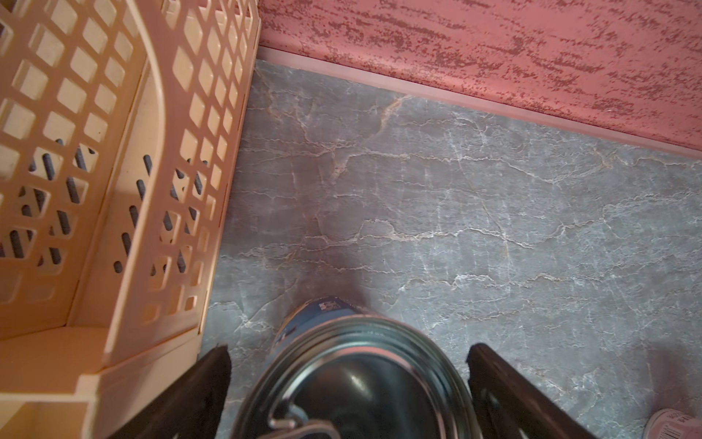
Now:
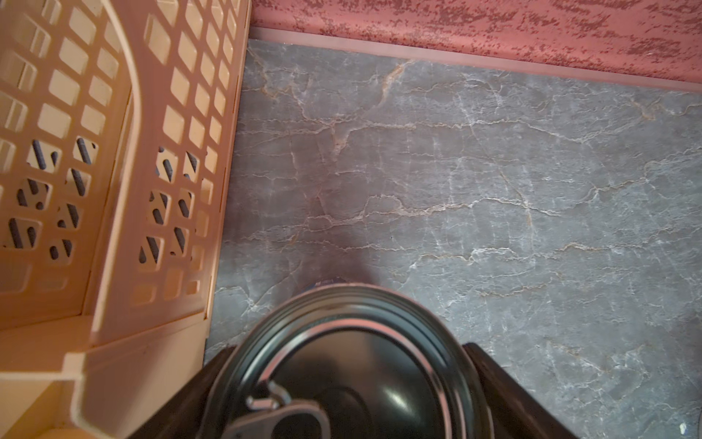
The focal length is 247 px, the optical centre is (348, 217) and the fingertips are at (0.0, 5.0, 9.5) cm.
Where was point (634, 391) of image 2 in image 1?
[589, 410]
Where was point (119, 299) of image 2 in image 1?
[130, 319]
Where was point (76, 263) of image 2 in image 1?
[65, 272]
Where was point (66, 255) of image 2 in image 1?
[56, 264]
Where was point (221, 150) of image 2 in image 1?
[225, 167]
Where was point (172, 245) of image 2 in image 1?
[177, 263]
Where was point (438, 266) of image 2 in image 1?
[425, 290]
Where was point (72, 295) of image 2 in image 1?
[58, 305]
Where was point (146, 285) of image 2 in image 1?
[152, 304]
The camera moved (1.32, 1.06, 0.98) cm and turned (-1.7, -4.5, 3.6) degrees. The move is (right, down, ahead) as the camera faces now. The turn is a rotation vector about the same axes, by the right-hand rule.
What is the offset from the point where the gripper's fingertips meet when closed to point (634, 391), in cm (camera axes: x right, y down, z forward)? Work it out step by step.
In image 1: (589, 410)
Lens distortion: small
Without the rotation = (589, 410) rotated by (1.7, 4.5, -3.6) degrees = (636, 398)
Shift in y = 398 - 391 = 7 px, too small to triangulate
Depth: about 19.0 cm
Right of the camera: about 22.2 cm
Down from the camera: about 12.6 cm
Offset = (right, down, depth) - fingertips = (22.2, 12.6, 19.0) - (0.0, 5.0, 9.5) = (22.2, 7.6, 9.5) cm
Between the fingers? no
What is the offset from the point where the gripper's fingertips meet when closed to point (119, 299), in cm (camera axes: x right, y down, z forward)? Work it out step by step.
In image 1: (130, 319)
Lens distortion: small
Without the rotation = (130, 319) rotated by (1.7, 4.5, -3.6) degrees = (171, 317)
Shift in x = 171 - 119 = 52 px
Pixels from centre = 171 - 348 = -177 px
Depth = (focal length * move right - pixels from centre * move ahead) / shift = (247 * 1.32 - (-177) * 0.98) / 52 = (326.04 - (-173.46)) / 52 = 499.5 / 52 = 9.6 cm
Right of the camera: about -8.9 cm
Down from the camera: about 3.0 cm
Offset = (right, down, depth) - fingertips = (-8.9, 3.0, 9.6) - (0.0, 5.0, 9.5) = (-8.9, -2.0, 0.1) cm
Between the fingers? no
